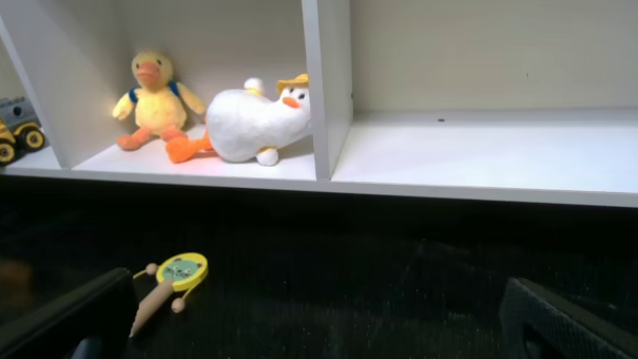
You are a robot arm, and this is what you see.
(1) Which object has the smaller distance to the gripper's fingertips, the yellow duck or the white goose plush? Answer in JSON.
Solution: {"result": "white goose plush"}
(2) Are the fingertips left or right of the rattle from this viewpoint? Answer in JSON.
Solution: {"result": "right"}
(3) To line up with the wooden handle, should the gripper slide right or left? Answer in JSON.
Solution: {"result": "left"}
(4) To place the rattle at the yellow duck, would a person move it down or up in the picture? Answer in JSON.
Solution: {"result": "up"}
